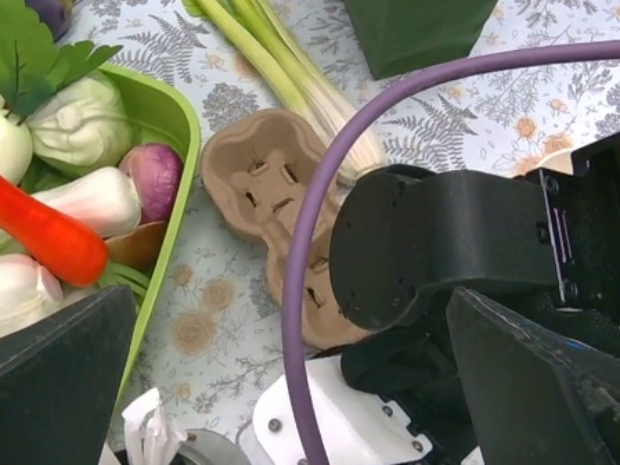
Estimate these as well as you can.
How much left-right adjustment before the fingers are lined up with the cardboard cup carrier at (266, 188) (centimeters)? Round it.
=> The lateral offset of the cardboard cup carrier at (266, 188) from the gripper fingertips is 3 centimeters left.
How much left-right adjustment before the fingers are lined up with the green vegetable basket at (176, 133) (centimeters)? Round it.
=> The lateral offset of the green vegetable basket at (176, 133) from the gripper fingertips is 12 centimeters left.
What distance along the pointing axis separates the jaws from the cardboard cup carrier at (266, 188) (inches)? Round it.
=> Only counting the approach direction, the cardboard cup carrier at (266, 188) is forward of the fingertip plane by 10 inches.
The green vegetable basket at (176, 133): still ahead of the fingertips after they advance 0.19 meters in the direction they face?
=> Yes.
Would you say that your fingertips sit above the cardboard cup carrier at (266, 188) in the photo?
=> No.
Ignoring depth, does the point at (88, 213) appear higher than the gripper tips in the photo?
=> Yes.
